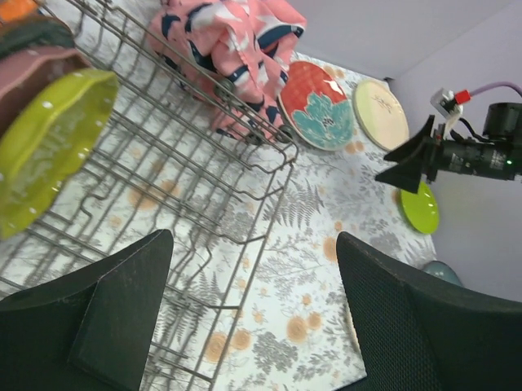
**Question:** Left/right offset of the pink speckled plate at <29, 69> with respect to the end effector? No need to be exact.
**Answer:** 17 cm left

**Question:** the depth at the pink speckled plate at <29, 69>? No need to be exact.
**Answer:** approximately 24 cm

